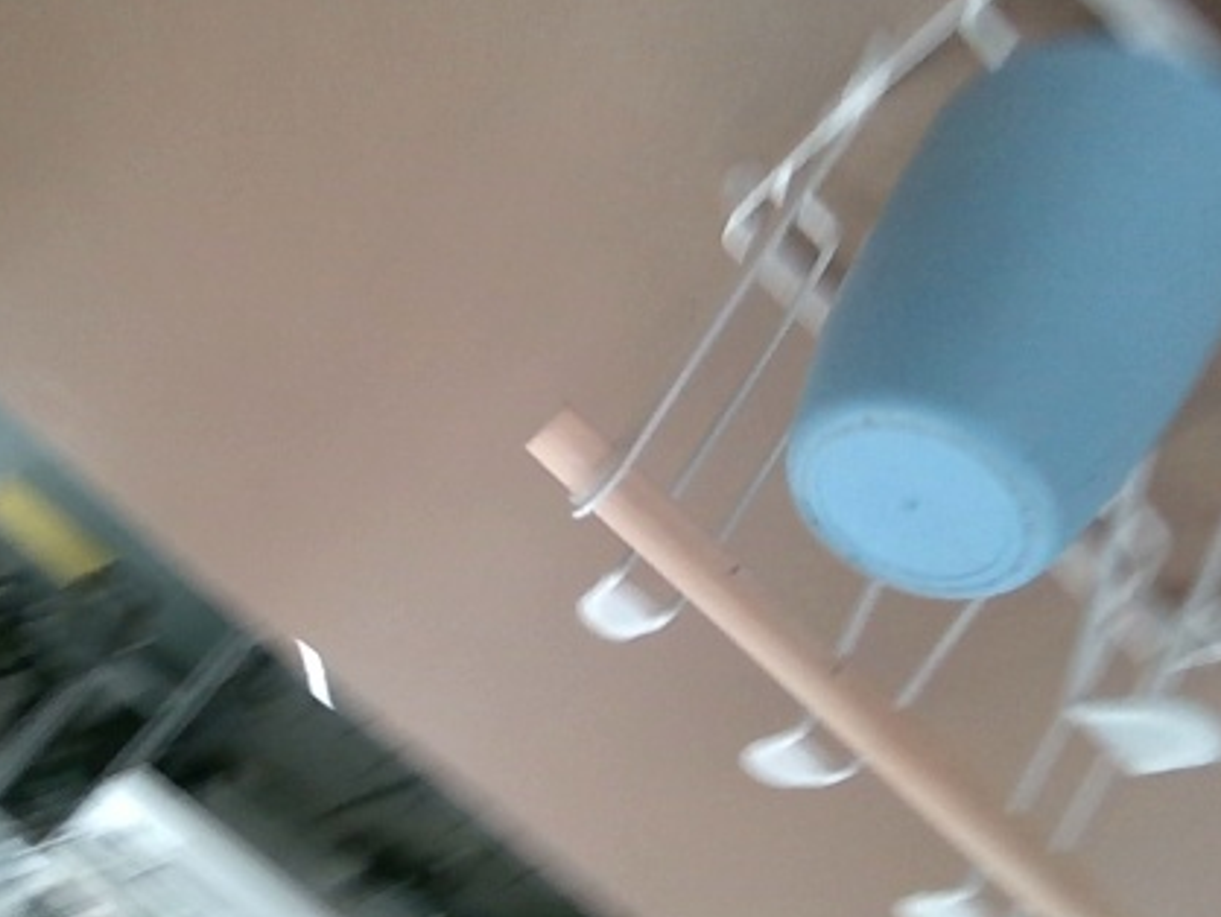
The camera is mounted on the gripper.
In the real world, how long is the light-blue cup at 1061,255? I need it in cm.
Best guess, 11.0 cm.
Width across the light-blue cup at 1061,255, please. I need it in cm.
About 6.4 cm across.
